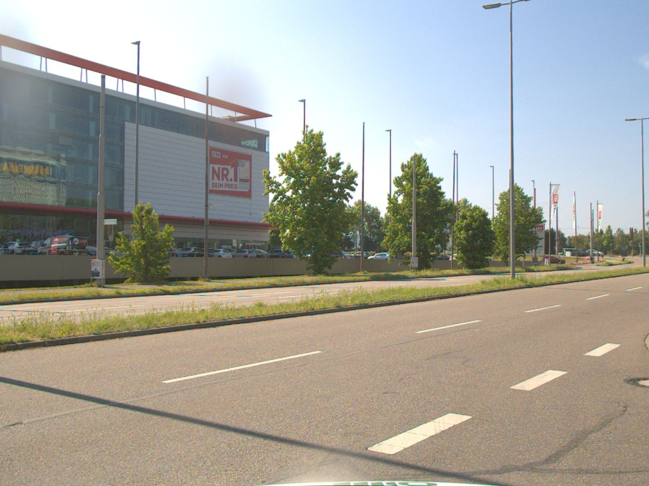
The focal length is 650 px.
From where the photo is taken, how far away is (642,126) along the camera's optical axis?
53.1 meters

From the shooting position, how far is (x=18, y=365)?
29.7 feet

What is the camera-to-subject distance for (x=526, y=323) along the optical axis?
14.3 meters

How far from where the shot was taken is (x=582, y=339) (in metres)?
11.7

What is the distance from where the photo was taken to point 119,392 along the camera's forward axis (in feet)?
24.0

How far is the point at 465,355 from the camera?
9967 millimetres

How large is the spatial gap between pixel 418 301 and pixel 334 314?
439cm

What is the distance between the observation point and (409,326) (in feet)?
44.9

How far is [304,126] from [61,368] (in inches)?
1912

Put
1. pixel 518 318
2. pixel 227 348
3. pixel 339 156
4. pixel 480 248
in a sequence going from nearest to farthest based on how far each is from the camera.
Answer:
pixel 227 348, pixel 518 318, pixel 339 156, pixel 480 248

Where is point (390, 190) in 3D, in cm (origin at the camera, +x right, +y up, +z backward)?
(691, 523, -6804)

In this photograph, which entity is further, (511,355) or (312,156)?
(312,156)

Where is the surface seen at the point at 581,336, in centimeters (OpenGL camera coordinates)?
(480, -167, -1209)

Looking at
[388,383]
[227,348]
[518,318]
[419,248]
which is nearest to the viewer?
[388,383]

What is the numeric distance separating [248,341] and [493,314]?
303 inches

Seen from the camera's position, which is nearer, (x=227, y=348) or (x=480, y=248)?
(x=227, y=348)

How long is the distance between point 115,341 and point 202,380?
151 inches

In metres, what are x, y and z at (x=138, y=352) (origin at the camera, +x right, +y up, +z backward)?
(-2.80, -1.58, -10.02)

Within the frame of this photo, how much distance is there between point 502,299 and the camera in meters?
21.0

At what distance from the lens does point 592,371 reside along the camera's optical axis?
8620mm

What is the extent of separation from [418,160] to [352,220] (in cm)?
1599

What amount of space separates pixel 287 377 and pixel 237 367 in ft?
3.39
